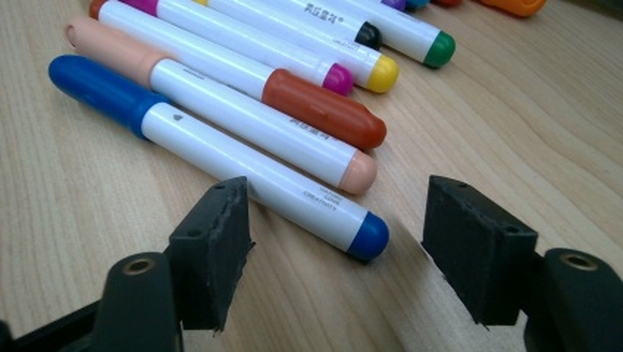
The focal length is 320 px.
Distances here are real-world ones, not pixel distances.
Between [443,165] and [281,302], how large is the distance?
0.262 feet

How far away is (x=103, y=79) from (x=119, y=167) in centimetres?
3.2

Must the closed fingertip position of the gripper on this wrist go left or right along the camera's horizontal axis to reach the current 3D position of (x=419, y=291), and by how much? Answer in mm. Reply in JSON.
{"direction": "right", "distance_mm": 26}

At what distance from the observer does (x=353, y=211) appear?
0.10 meters

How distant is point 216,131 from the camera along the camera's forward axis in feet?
0.37

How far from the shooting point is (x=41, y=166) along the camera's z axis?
0.371 ft

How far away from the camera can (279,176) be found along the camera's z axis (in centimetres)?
10.4

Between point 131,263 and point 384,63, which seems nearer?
point 131,263

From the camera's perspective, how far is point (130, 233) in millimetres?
105

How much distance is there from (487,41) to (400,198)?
10.4cm

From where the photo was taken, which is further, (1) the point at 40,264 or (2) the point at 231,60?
(2) the point at 231,60

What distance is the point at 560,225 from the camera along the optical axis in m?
0.12

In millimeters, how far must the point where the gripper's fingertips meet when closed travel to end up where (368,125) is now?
27

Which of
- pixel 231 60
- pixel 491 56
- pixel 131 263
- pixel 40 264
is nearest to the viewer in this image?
pixel 131 263

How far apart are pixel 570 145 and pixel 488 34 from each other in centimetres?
6.9

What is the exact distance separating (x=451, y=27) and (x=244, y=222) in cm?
15.0

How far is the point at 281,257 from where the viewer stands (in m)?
0.10

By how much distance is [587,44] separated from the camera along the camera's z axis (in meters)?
0.17

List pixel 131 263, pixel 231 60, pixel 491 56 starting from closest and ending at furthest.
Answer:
pixel 131 263, pixel 231 60, pixel 491 56

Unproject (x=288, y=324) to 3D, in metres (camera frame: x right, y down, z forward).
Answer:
(-0.007, 0.045, 0.096)

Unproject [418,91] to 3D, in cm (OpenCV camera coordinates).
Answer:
(4.8, -3.8, 14.2)

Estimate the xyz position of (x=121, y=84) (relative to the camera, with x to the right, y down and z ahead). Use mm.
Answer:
(-68, -33, 114)

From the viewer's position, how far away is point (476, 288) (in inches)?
2.77

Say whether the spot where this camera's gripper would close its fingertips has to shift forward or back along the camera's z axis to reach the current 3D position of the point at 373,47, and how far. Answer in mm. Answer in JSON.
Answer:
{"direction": "forward", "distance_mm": 25}

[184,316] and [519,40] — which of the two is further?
[519,40]

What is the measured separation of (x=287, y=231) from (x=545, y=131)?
11.9cm

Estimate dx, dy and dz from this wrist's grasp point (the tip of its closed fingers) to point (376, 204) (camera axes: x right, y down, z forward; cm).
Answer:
(1.5, 0.4, 0.3)
